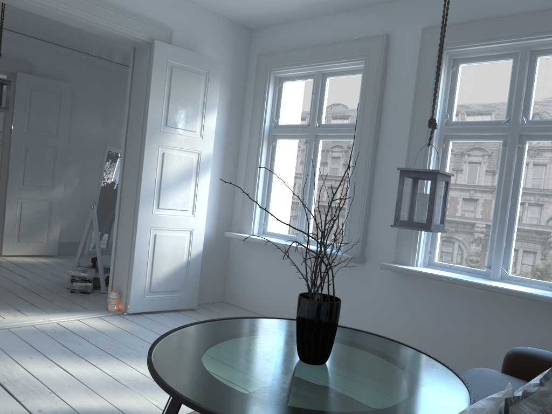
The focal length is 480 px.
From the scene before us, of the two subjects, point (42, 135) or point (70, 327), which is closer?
point (70, 327)

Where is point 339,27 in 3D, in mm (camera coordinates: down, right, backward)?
(-1636, 551, -4160)

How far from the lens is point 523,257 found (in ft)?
10.5

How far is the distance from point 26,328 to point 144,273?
1.00 metres

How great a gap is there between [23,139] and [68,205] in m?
1.07

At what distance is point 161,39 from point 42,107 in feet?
9.74

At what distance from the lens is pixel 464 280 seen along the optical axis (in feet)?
10.3

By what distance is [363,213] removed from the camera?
385 centimetres

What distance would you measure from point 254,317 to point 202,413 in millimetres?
1130

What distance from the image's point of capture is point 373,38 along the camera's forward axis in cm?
385

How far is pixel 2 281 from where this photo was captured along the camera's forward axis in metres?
4.83

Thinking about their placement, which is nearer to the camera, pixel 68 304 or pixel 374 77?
pixel 374 77

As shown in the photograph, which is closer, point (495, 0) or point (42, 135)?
point (495, 0)

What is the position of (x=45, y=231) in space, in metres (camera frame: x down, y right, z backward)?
(0.21, -3.09, -6.39)

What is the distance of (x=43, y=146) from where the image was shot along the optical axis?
6.29m

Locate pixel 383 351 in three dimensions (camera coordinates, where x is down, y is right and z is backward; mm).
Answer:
(634, 503, -2237)

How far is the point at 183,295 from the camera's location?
4.42 meters

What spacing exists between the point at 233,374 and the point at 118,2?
324cm

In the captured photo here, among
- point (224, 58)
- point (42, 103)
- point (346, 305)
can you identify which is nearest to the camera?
point (346, 305)

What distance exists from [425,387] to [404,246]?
6.10ft

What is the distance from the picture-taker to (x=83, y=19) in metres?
3.61

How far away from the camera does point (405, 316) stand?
365 cm

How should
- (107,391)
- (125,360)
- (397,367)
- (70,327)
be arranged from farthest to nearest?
(70,327) → (125,360) → (107,391) → (397,367)
